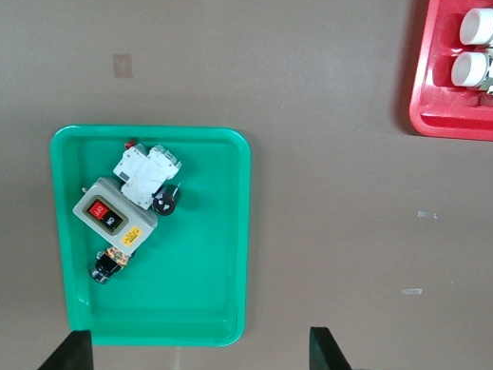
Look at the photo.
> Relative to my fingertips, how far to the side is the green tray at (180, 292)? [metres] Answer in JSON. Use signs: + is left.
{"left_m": 0.062}
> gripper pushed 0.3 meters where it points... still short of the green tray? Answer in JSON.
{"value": true}
